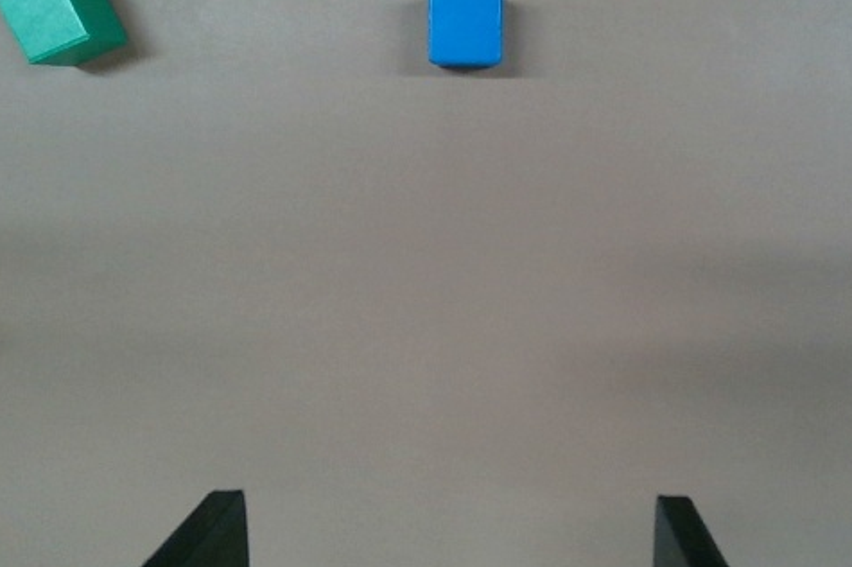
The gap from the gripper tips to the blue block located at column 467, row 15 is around 37.0 centimeters.
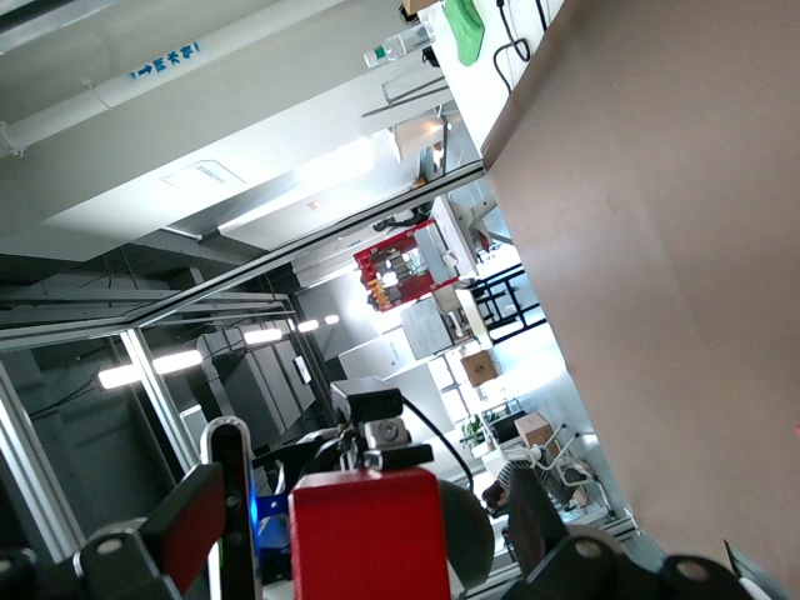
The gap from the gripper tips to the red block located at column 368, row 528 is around 5.2 centimeters.
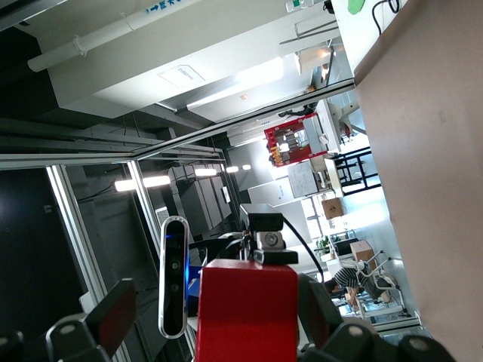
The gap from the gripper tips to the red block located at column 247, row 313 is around 3.0 centimeters.
